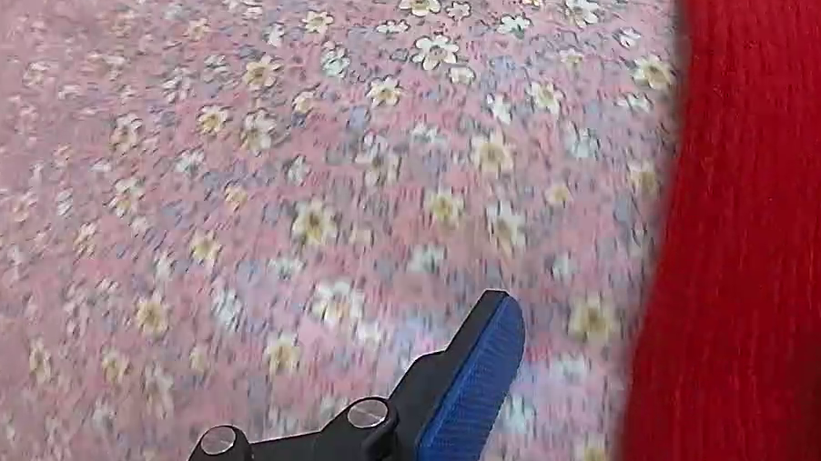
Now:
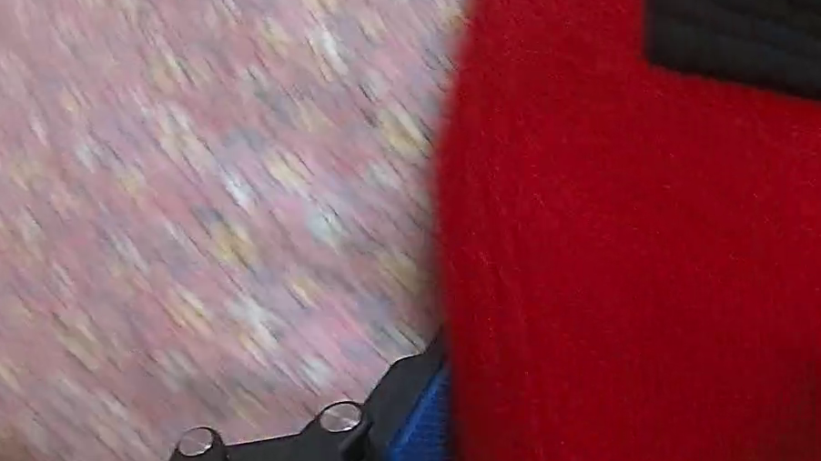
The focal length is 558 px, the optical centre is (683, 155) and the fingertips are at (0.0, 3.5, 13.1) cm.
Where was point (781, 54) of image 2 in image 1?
out of view
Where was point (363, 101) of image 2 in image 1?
[549, 281]
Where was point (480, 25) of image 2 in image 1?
[673, 190]
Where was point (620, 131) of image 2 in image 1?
out of view
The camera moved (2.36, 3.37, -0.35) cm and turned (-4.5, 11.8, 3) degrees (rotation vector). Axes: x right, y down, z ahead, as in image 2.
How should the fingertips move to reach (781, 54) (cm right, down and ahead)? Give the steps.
In image 1: out of view, so can't triangulate
Depth ≈ 17.2 cm
Right of the camera = (x - centre x) * depth / focal length = (781 - 683) * 17.2 / 558 = 3.0 cm
Down from the camera = (y - centre y) * depth / focal length = (54 - 155) * 17.2 / 558 = -3.1 cm
From the fingertips = (right, down, depth) - fingertips = (3.0, -3.1, 17.2) - (0.0, 3.5, 13.1) = (3.0, -6.6, 4.1) cm
Between the fingers? no
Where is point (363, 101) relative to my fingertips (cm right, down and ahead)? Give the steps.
In image 1: (549, 281)
Lens distortion: too large to triangulate
Depth ≈ 11.6 cm
Right of the camera ≈ -7.6 cm
Down from the camera ≈ -1.3 cm
From the fingertips = (right, down, depth) - fingertips = (-7.6, -1.3, 11.6) - (0.0, 3.5, 13.1) = (-7.6, -4.8, -1.5) cm
Between the fingers? no
